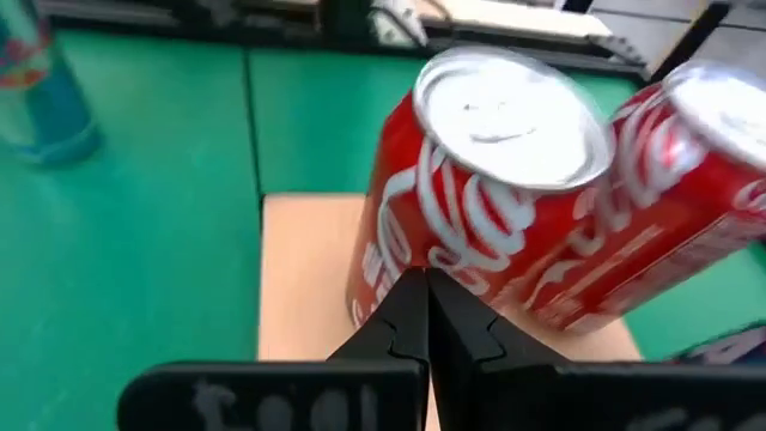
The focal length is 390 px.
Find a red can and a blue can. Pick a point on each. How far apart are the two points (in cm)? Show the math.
Red can: pixel (487, 168), depth ≈ 10.3 cm
Blue can: pixel (49, 131), depth ≈ 23.7 cm
Difference across the image ≈ 23.8 cm
Depth difference = 23.7 - 10.3 = 13.4 cm
Total distance = sqrt(difference across the image^2 + depth difference^2) = sqrt(23.8^2 + 13.4^2) = 27.3 cm
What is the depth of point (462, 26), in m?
0.45
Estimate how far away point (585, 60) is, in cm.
47.1
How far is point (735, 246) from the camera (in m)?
0.13
